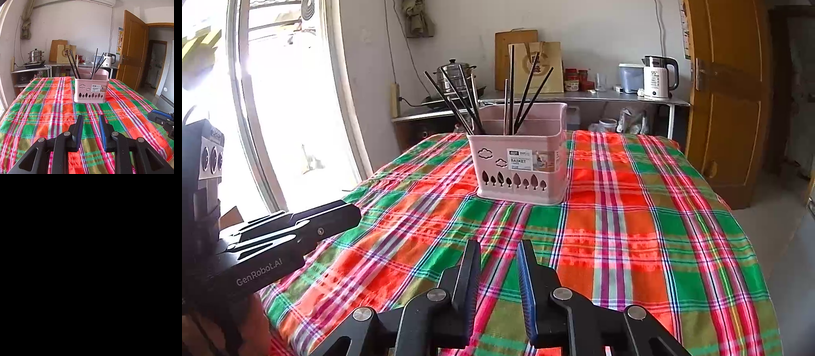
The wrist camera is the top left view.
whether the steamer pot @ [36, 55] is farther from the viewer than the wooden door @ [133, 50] No.
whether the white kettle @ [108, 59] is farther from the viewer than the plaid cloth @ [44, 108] Yes.
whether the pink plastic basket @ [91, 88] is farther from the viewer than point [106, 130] Yes.
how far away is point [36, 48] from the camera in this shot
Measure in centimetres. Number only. 135.4
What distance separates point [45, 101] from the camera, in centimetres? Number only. 35.4
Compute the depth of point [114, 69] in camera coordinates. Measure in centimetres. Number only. 145.7
